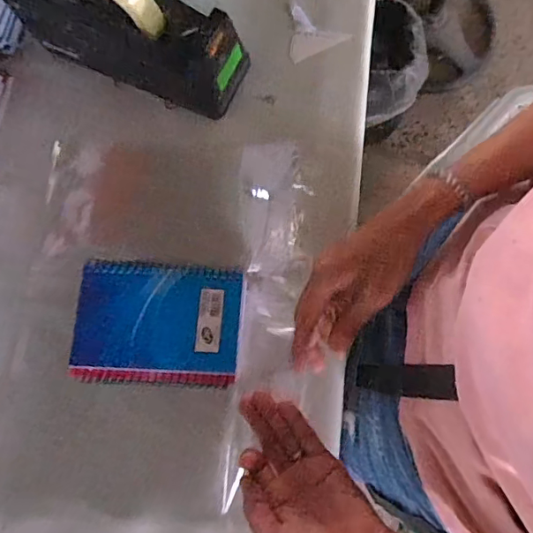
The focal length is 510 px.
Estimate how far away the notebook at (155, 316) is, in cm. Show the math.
Edges: (74, 323), (240, 323)
Real size ≈ 13.5 cm
Apparent size = 240 − 74 = 166 px
Distance = focal length × real size ÷ apparent size = 510 × 13.5 ÷ 166 = 41.5 cm
